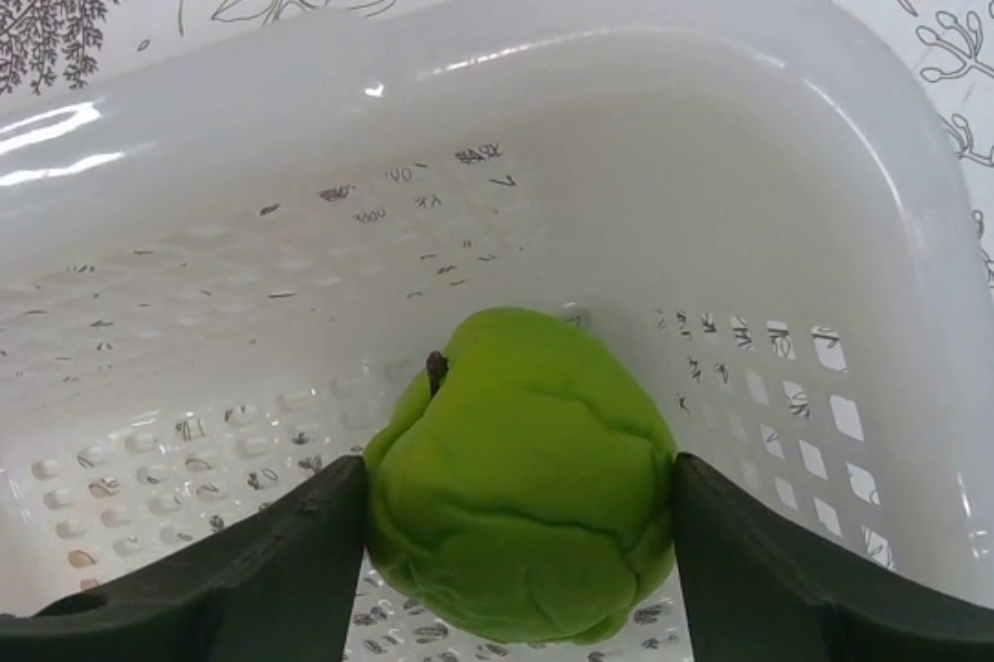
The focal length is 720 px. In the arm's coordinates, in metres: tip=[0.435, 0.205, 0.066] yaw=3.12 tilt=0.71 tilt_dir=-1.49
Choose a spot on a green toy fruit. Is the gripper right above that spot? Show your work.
Green toy fruit: pixel (519, 464)
Where the gripper would land: (520, 474)
Gap right in the image ≈ 0.003 m
Gap up in the image ≈ 0.009 m
Image right, in the arm's axes = (cos(yaw), sin(yaw)) = (cos(3.12), sin(3.12)) = (-1.000, 0.022)
Image up, in the arm's axes = (-sin(yaw), cos(yaw)) = (-0.022, -1.000)
Move = gap right * image right + gap up * image up = 0.003 * (-1.000, 0.022) + 0.009 * (-0.022, -1.000) = (-0.003, -0.009) m
New position = tip + move = (0.435, 0.205) + (-0.003, -0.009) = (0.432, 0.196) m
Distance to move = sqrt((-0.003)^2 + (-0.009)^2) = 0.009 m
Lined up (within 0.02 m)? 0.009 < 0.02, so yes
